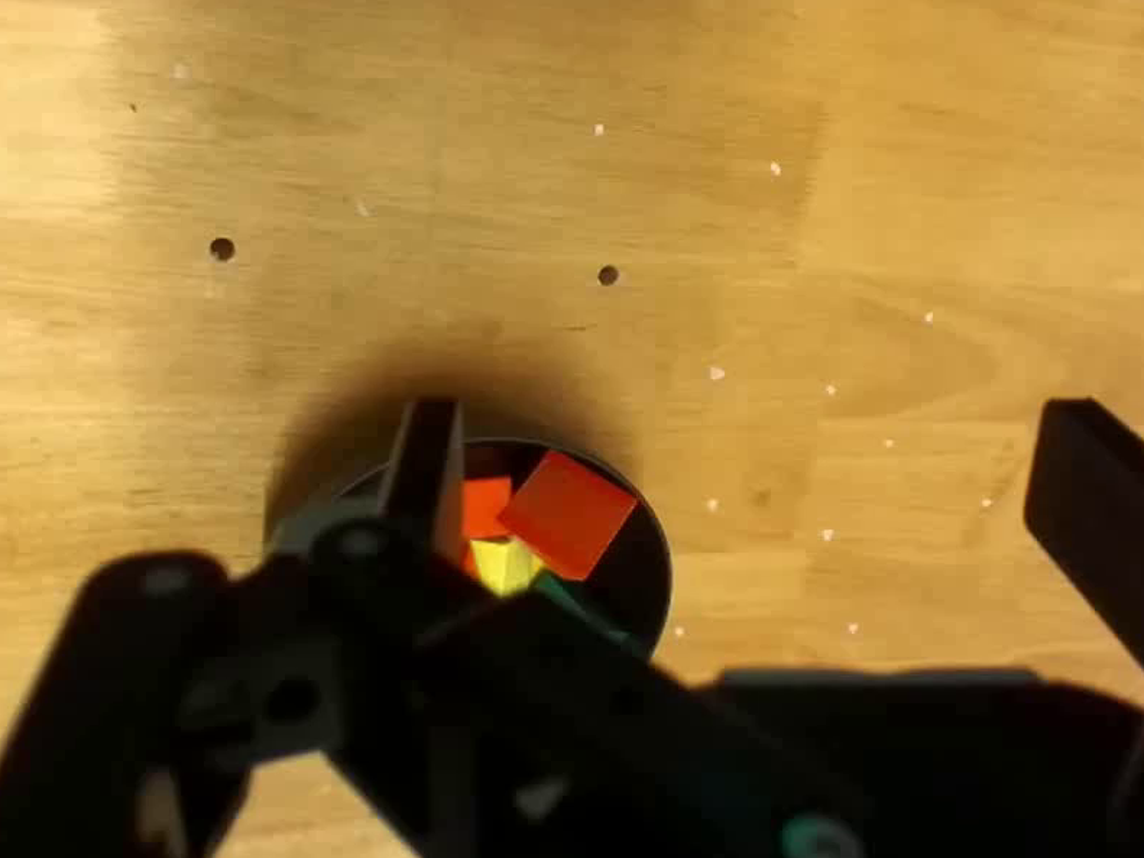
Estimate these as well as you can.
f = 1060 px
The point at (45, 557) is 0.0 centimeters above the tabletop.
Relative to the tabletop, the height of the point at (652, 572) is 3.9 centimeters.
